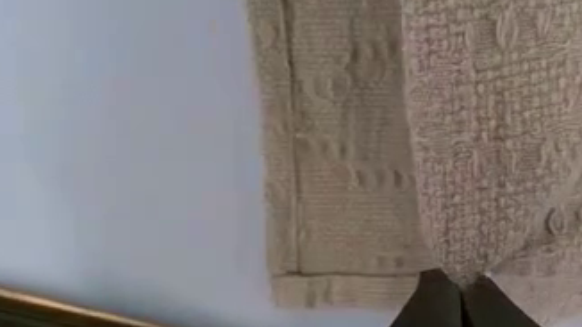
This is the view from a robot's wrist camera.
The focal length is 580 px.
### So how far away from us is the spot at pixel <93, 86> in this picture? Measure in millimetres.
228 millimetres

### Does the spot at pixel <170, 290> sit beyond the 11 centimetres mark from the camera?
yes

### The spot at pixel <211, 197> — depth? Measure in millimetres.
236 millimetres

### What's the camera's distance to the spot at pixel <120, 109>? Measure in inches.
9.0 inches

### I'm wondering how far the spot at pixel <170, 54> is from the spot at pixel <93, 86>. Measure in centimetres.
3.3 centimetres

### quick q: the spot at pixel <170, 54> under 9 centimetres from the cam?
no

